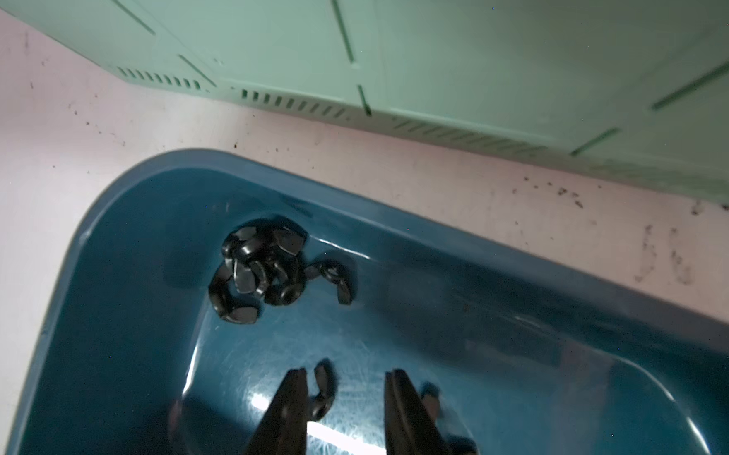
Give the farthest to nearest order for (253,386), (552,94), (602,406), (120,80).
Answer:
1. (120,80)
2. (253,386)
3. (602,406)
4. (552,94)

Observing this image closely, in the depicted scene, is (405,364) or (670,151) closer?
(670,151)

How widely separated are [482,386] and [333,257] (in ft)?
0.281

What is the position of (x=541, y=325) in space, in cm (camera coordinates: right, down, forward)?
(7.4, 3.9, 12.1)

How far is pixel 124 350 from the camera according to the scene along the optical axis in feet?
0.369

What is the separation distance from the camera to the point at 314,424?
5.29 inches

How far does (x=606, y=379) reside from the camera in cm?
11.7

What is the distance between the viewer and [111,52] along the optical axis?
133 mm

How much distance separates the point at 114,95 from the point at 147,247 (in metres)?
0.128

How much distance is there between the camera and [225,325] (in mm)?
145

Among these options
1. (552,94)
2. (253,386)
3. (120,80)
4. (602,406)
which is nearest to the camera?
(552,94)

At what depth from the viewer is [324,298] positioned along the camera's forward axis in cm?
13.8

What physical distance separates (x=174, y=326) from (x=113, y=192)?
0.250 ft

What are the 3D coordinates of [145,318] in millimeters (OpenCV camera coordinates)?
(-97, 37, 118)

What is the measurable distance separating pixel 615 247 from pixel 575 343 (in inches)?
1.60

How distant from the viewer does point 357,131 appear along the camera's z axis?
0.466ft

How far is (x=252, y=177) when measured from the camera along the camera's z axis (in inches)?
3.02

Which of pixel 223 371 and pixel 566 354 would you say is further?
pixel 223 371

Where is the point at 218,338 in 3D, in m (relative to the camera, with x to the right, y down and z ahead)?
(-0.079, 0.056, 0.146)

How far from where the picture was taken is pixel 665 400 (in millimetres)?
113

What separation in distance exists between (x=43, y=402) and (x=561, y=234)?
0.674 ft

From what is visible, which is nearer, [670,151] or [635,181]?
[670,151]

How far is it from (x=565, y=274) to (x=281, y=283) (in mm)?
114
